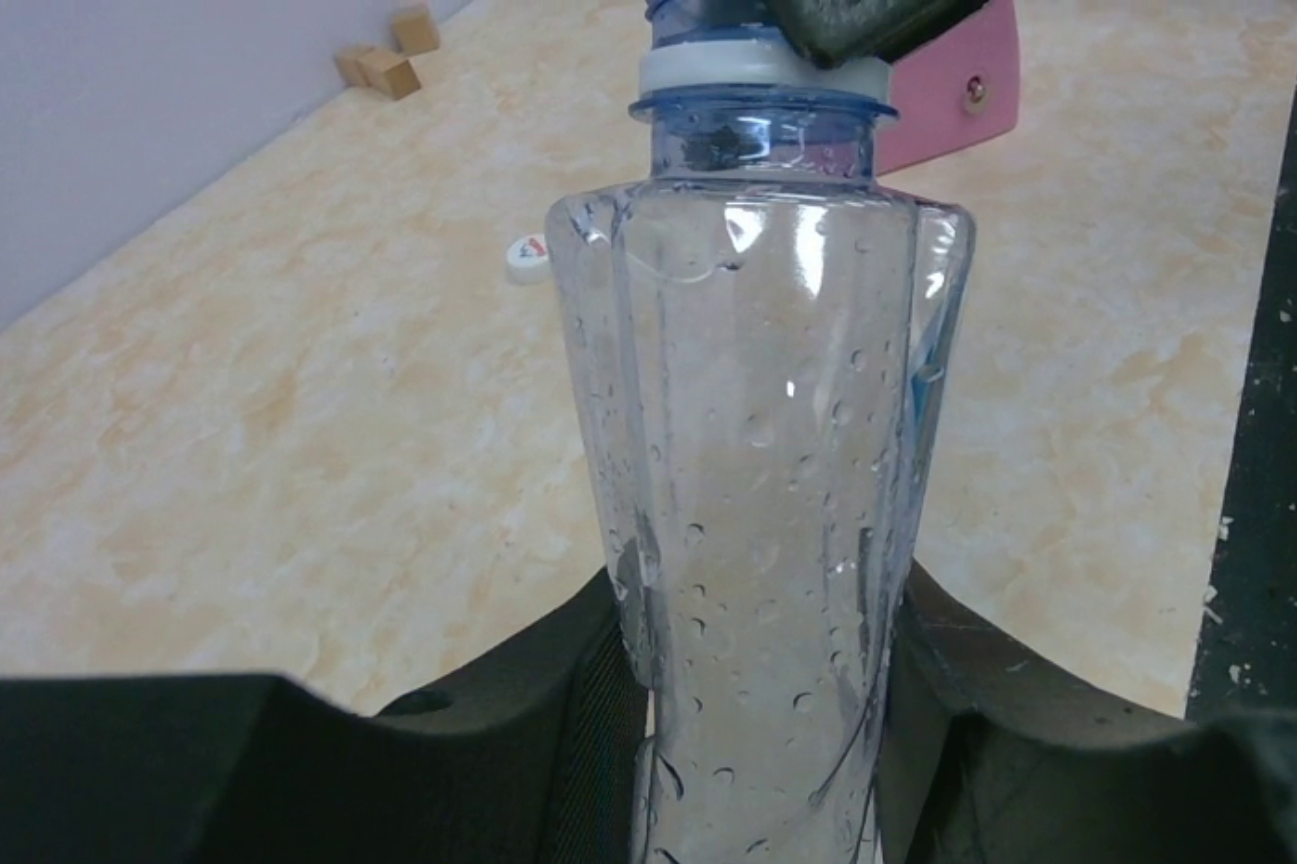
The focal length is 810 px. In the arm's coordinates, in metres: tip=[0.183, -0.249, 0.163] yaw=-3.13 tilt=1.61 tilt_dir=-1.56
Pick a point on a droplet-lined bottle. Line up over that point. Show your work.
Droplet-lined bottle: at (762, 277)
Where the gripper would land: (761, 550)
Gap right in the image ≈ 0.013 m
Gap up in the image ≈ -0.018 m (as if seen from straight overhead; perspective puts the point's pixel above the landing spot)
Image right, in the arm's axes = (cos(yaw), sin(yaw)) = (cos(-3.13), sin(-3.13)) = (-1.000, -0.012)
Image up, in the arm's axes = (-sin(yaw), cos(yaw)) = (0.012, -1.000)
Move = gap right · image right + gap up · image up = 0.013 · (-1.000, -0.012) + (-0.018) · (0.012, -1.000) = (-0.013, 0.018) m
New position = tip + move = (0.183, -0.249) + (-0.013, 0.018) = (0.170, -0.231) m
Distance to move = √((-0.013)² + 0.018²) = 0.022 m
Lined up already (within 0.02 m)? 0.022 ≥ 0.02, so no
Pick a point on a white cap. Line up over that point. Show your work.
White cap: at (526, 259)
Where the gripper would land: (761, 550)
Gap right in the image ≈ -0.162 m
Gap up in the image ≈ 0.310 m
Image right, in the arm's axes = (cos(yaw), sin(yaw)) = (cos(-3.13), sin(-3.13)) = (-1.000, -0.012)
Image up, in the arm's axes = (-sin(yaw), cos(yaw)) = (0.012, -1.000)
Move = gap right · image right + gap up · image up = -0.162 · (-1.000, -0.012) + 0.310 · (0.012, -1.000) = (0.166, -0.308) m
New position = tip + move = (0.183, -0.249) + (0.166, -0.308) = (0.349, -0.557) m
Distance to move = √(0.166² + (-0.308)²) = 0.350 m
Lined up already (within 0.02 m)? 0.350 ≥ 0.02, so no
